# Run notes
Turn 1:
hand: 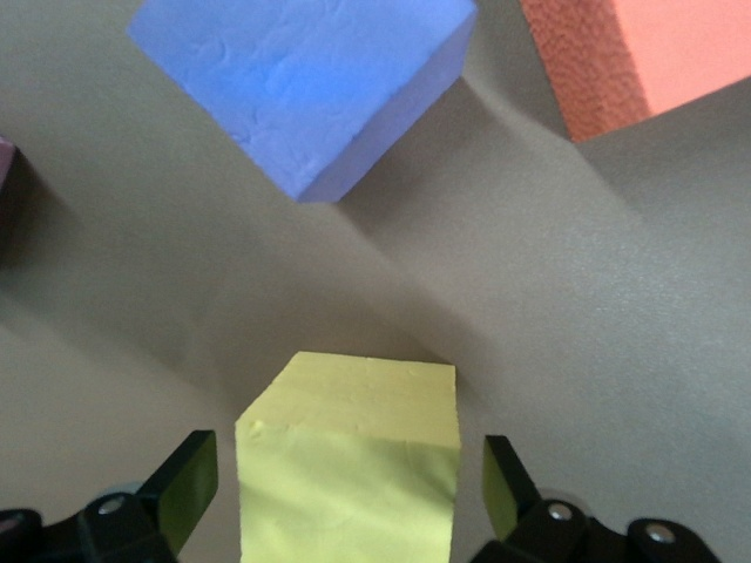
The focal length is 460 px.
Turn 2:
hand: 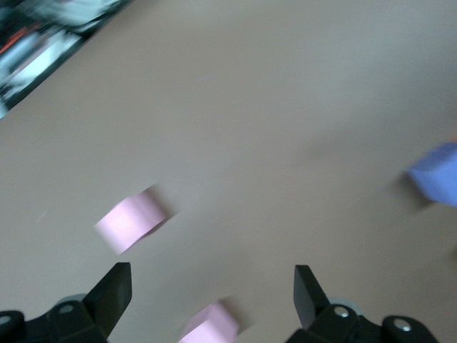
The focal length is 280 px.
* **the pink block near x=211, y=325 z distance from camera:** 43.4 centimetres
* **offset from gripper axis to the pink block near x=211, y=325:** left: 2.1 centimetres, down: 19.9 centimetres
